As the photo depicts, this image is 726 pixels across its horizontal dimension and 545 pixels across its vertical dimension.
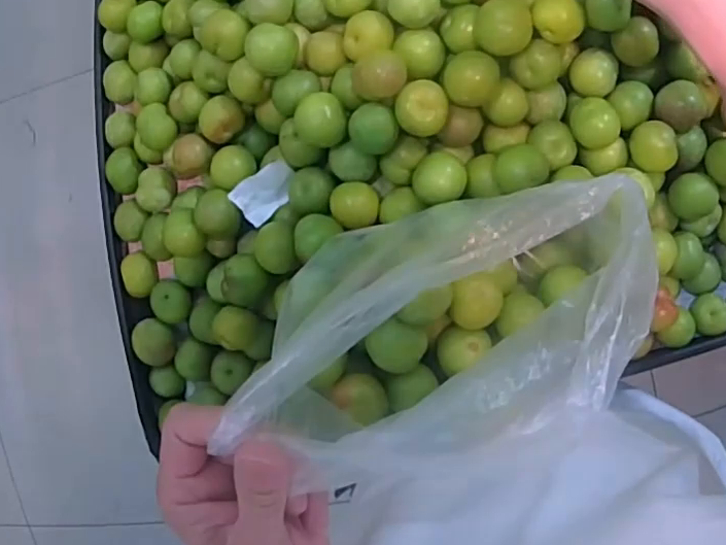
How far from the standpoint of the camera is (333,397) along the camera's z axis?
409 mm

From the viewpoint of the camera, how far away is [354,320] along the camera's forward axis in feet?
0.855

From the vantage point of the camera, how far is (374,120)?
1.411ft

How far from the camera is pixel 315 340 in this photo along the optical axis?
258 mm

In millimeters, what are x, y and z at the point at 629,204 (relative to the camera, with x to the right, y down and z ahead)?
(129, -32, 287)

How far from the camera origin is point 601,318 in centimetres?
33.1

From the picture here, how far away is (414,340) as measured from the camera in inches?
15.57

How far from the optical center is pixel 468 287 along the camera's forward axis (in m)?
0.390

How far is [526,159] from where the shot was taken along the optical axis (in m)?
0.415

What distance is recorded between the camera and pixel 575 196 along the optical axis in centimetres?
26.6

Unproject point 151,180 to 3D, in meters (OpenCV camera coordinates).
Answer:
(-0.186, -0.073, 0.525)

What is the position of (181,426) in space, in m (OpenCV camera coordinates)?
(-0.081, 0.067, 0.263)
